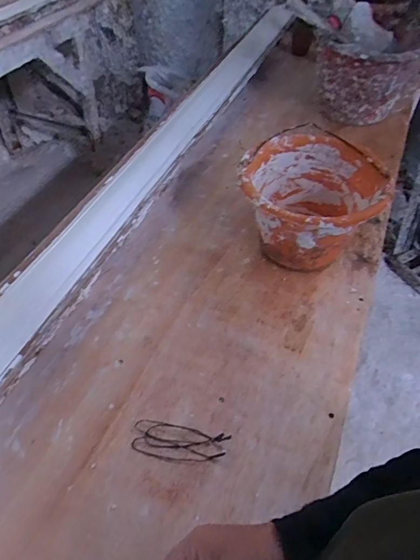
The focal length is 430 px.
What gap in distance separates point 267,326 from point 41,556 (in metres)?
0.430

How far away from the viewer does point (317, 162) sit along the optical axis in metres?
0.828

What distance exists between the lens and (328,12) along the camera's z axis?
3.550 ft

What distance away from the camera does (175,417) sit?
0.603 m

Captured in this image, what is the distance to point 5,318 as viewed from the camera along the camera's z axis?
2.151 ft

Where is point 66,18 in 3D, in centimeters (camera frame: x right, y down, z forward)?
(-57.6, -105.2, 173.5)

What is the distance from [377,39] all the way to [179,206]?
63.5 centimetres

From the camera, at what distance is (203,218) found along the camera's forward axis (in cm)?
89.1

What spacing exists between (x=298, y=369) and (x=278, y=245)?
0.716 feet

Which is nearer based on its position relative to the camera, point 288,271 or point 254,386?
point 254,386

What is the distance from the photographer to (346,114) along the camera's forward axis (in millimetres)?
1122

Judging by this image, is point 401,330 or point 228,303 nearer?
point 228,303

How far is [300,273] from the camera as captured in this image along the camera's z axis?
790 mm

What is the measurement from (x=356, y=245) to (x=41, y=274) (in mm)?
581

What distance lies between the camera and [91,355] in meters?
0.669

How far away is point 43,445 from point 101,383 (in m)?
0.112

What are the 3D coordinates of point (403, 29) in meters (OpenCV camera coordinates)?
(0.478, -0.620, 1.066)

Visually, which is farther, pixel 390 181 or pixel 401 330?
pixel 401 330

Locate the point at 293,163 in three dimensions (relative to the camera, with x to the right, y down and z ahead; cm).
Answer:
(16.1, -22.4, 82.7)

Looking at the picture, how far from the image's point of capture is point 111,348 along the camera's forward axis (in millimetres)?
679

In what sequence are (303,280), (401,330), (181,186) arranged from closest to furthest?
1. (303,280)
2. (181,186)
3. (401,330)

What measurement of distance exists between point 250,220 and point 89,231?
32.6 cm

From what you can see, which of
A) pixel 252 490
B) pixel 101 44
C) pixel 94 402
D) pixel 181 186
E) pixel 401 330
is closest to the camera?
pixel 252 490
